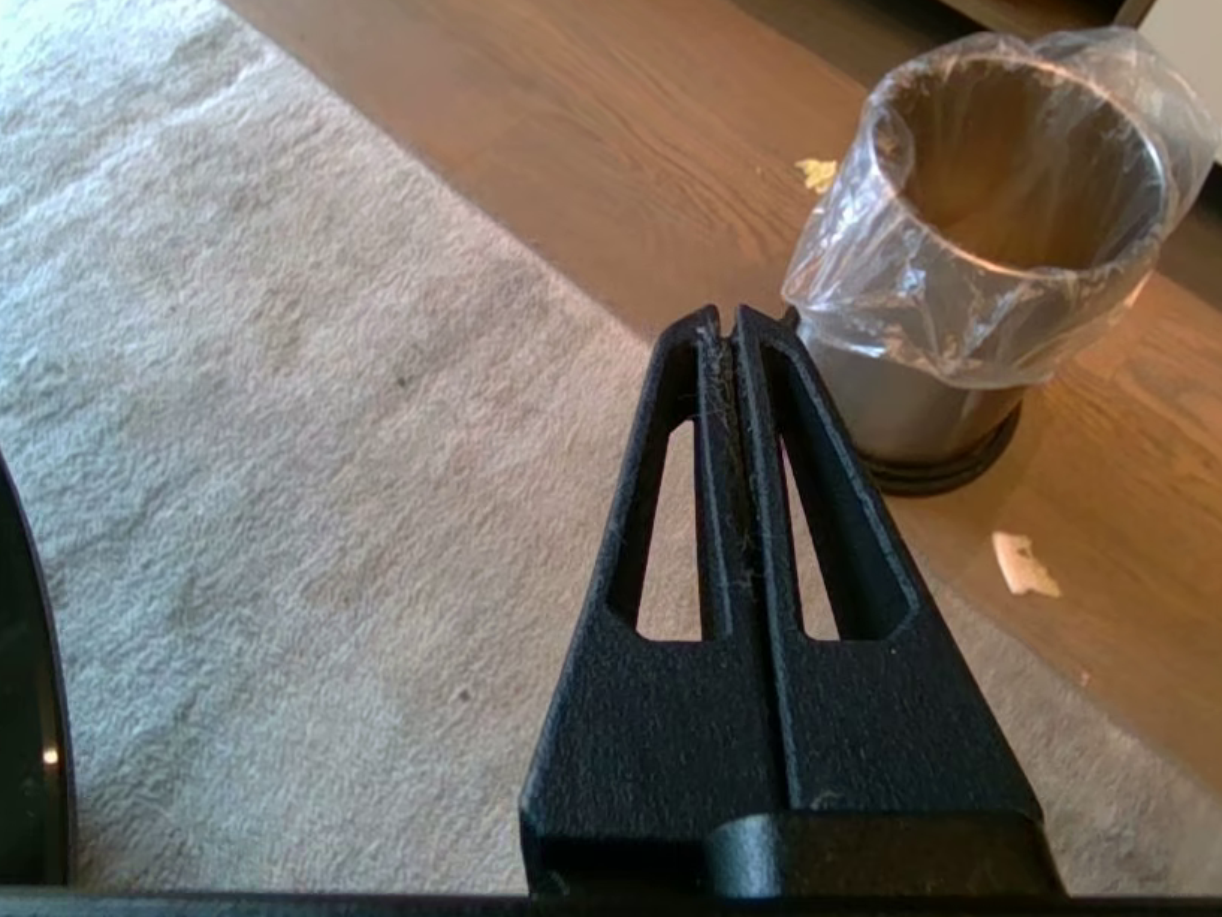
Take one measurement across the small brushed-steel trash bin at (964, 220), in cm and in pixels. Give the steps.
Physical span ≈ 19.8 cm
Endpoints: (860, 128), (1096, 336)
Apparent span = √((1096 - 860)² + (336 - 128)²) = 315 px
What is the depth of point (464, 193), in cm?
99.7
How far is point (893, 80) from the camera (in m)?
0.663
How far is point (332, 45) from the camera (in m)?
1.089
